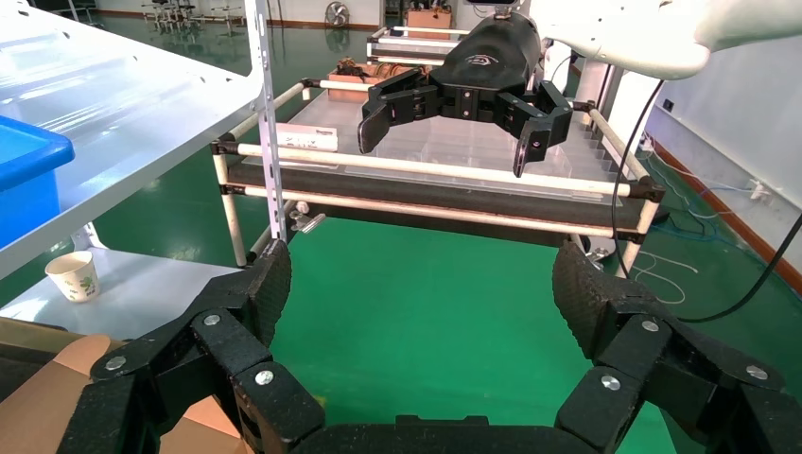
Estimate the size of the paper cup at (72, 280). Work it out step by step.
Physical size ≈ 9.1 cm
Edges: (66, 254), (78, 300)
Apparent size = √((78 - 66)² + (300 - 254)²) = 48 px
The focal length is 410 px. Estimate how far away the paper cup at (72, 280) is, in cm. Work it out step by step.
Distance from the camera = focal length · physical size / apparent size = 410 · 9.1 / 48 = 77.7 cm
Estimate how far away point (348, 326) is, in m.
0.60
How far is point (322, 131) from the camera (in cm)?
104.4
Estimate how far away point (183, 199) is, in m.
2.50
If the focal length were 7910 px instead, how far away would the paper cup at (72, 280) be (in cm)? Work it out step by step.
Distance from the camera = focal length · physical size / apparent size = 7910 · 9.1 / 48 = 1499.6 cm
